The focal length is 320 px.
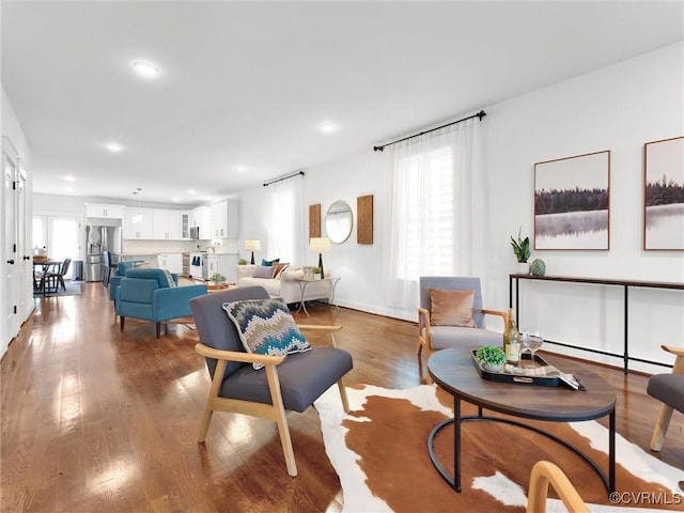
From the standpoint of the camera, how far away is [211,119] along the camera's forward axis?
409 centimetres

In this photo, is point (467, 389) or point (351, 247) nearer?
point (467, 389)

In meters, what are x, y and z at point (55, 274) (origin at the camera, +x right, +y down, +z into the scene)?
(-6.41, 0.39, 7.23)

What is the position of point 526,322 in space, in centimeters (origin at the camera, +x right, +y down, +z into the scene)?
(203, 73, 357)

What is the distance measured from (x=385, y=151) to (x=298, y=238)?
2731mm

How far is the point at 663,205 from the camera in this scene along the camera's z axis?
2725mm

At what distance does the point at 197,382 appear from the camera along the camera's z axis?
2.72 metres

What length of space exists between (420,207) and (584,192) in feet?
6.02

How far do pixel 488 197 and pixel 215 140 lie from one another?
13.0ft

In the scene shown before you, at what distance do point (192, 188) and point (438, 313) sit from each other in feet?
25.5

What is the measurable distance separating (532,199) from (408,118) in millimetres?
1779

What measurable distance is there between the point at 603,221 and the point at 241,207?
8189 mm

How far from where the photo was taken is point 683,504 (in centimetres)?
143

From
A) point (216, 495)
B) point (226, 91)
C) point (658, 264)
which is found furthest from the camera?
point (226, 91)

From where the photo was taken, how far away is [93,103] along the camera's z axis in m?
3.60

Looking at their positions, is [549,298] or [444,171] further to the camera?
[444,171]

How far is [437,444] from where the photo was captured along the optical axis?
1845 mm

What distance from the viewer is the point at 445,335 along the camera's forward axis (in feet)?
8.79

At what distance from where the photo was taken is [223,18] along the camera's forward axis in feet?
7.55

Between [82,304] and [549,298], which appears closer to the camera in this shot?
[549,298]

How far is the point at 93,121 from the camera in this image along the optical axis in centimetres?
412

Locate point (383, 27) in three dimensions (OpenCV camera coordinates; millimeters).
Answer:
(306, -1706, 2408)

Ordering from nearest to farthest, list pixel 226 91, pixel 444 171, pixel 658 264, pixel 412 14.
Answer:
pixel 412 14
pixel 658 264
pixel 226 91
pixel 444 171
